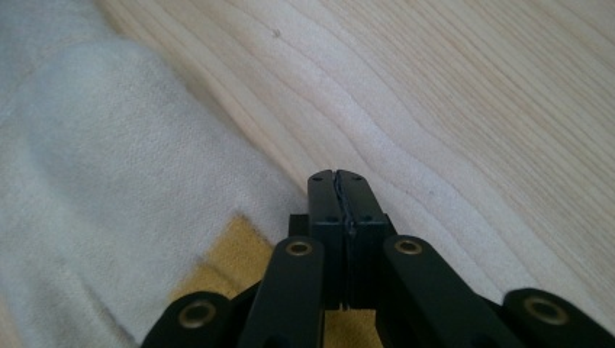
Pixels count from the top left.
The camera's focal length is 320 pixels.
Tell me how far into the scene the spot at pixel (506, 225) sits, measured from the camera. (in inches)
4.5 inches
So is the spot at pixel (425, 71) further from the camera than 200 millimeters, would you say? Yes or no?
no
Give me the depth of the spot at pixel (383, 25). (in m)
0.136 meters
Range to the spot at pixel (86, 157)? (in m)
0.113 meters
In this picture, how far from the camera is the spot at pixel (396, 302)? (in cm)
6.4 centimeters
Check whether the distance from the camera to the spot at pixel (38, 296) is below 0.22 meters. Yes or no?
yes
